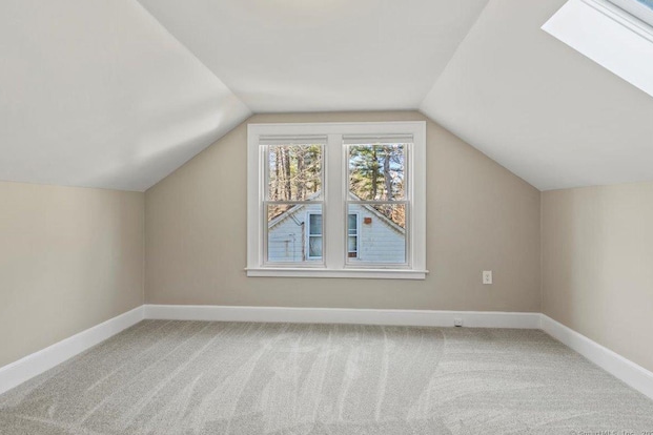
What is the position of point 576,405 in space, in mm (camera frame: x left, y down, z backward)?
(-1439, 1079, -2282)

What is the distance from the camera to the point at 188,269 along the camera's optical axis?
4.01m

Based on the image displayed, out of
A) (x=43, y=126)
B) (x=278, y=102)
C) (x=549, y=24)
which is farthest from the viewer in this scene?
(x=278, y=102)

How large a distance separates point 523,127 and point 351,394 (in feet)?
6.90

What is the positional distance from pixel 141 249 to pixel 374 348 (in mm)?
2511

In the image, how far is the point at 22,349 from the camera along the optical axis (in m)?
2.57

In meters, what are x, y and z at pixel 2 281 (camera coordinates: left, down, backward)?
(1.98, 0.39, -2.43)

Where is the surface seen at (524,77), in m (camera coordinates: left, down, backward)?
(-1.08, -0.77, -2.17)

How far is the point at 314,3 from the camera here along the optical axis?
6.15 ft

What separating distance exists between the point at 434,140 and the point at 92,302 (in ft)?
11.0

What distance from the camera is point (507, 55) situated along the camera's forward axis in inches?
82.1

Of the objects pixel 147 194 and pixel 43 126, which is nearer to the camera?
pixel 43 126

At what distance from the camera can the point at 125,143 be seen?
285 cm

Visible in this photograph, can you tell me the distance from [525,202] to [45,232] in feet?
13.0

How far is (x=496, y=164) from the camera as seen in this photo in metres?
3.75

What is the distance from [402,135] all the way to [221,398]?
2756 millimetres

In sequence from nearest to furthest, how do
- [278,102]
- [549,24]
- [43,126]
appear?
[549,24], [43,126], [278,102]

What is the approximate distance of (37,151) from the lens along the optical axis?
7.60 feet

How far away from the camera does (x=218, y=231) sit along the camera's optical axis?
399 centimetres

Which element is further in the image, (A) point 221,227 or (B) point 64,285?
(A) point 221,227

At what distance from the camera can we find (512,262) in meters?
3.75

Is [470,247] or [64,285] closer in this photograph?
[64,285]

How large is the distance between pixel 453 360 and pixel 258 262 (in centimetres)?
202
